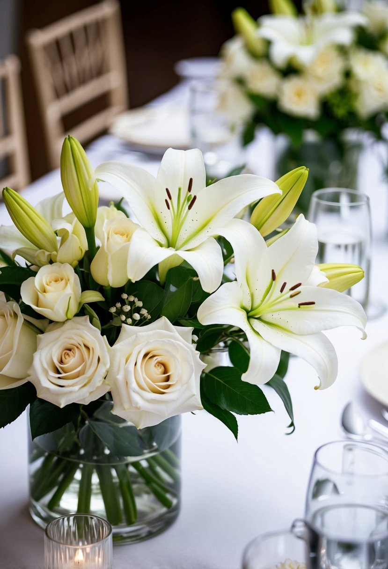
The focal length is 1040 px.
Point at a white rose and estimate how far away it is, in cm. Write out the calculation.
Position in the image: (154, 373)
Edge pixels: (142, 427), (165, 318)
Size in pixels = √((165 − 142)² + (427 − 318)²) = 111 px
Real size ≈ 8.6 cm
Depth = focal length × real size ÷ size in pixels = 1040 × 8.6 ÷ 111 = 80.6 cm
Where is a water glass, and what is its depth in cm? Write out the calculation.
Position in the image: (343, 232)
Edge pixels: (331, 187), (366, 308)
Size in pixels = √((366 − 331)² + (308 − 187)²) = 126 px
Real size ≈ 15.5 cm
Depth = focal length × real size ÷ size in pixels = 1040 × 15.5 ÷ 126 = 127.9 cm
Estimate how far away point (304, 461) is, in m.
1.065
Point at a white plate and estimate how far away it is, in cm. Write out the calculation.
Position in the image: (153, 128)
Edge pixels: (110, 127), (188, 129)
Size in pixels = √((188 − 110)² + (129 − 127)²) = 78 px
Real size ≈ 15.5 cm
Depth = focal length × real size ÷ size in pixels = 1040 × 15.5 ÷ 78 = 206.7 cm
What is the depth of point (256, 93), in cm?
166.5
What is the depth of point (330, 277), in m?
0.888
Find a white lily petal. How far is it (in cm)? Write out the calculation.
Position in the image: (318, 312)
Edge pixels: (260, 317), (362, 310)
Size in pixels = √((362 − 260)² + (317 − 310)²) = 102 px
Real size ≈ 8.4 cm
Depth = focal length × real size ÷ size in pixels = 1040 × 8.4 ÷ 102 = 85.6 cm
